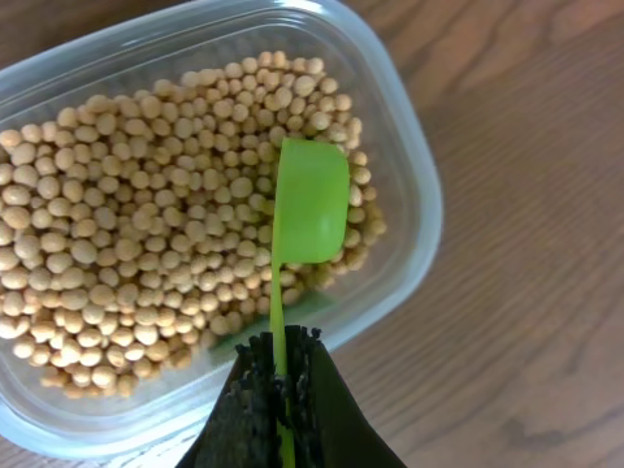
I need the actual distance from the surface at (354, 300) to the surface at (466, 195), not the on-screen one.
Roughly 0.129 m in a straight line.
Which object, the surface at (233, 287) or the surface at (466, 195), has more distance to the camera?
The surface at (466, 195) is the more distant one.
How far is the surface at (573, 52) located from the surface at (207, 144)?
I'd say 0.240 m.
camera to the surface at (573, 52) distance pls
Somewhere near 0.268 m.
